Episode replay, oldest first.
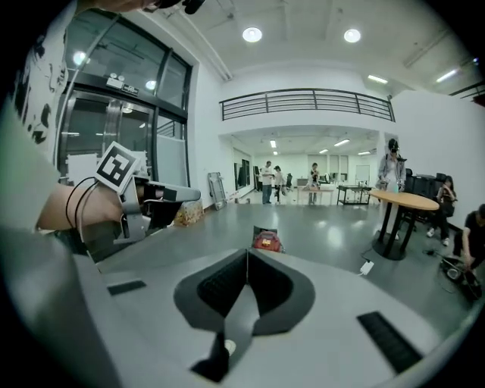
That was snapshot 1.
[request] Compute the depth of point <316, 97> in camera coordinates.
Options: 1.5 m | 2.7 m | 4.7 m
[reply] 2.7 m
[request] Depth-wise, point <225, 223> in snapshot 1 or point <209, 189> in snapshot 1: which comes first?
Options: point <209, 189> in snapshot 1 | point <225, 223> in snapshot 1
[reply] point <225, 223> in snapshot 1
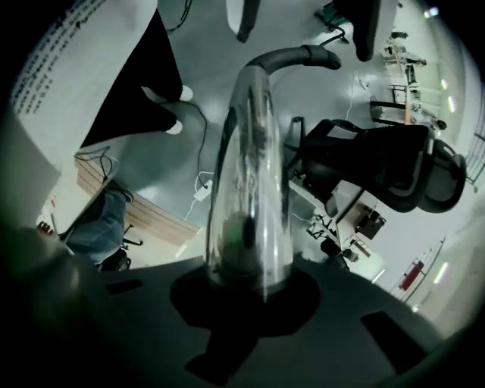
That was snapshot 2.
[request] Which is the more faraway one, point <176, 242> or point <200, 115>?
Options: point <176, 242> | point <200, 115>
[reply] point <176, 242>
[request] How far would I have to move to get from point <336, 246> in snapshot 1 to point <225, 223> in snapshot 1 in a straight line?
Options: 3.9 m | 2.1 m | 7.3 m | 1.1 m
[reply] 2.1 m
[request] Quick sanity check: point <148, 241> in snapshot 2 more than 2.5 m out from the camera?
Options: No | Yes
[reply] No
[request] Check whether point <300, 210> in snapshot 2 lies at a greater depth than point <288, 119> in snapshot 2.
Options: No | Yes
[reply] Yes
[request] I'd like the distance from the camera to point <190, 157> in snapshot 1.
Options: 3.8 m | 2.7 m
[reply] 2.7 m
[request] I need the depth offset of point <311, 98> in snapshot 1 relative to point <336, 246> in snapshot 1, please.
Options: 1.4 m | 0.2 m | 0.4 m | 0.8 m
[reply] 1.4 m
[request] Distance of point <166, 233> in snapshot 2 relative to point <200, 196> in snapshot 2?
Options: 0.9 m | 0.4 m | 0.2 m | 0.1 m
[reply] 0.9 m
